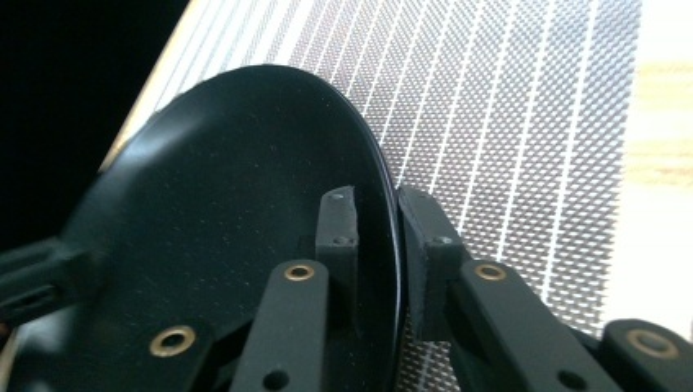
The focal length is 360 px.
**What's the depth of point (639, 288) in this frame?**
About 8.3cm.

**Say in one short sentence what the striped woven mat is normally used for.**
It is normally used to protect a table under dishes.

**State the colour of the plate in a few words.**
Glossy black

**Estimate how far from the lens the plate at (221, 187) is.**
About 18.2cm.

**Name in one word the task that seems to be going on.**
Grasping

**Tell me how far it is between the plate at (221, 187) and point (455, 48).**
About 12.7cm.

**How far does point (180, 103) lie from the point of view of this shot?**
About 19.2cm.

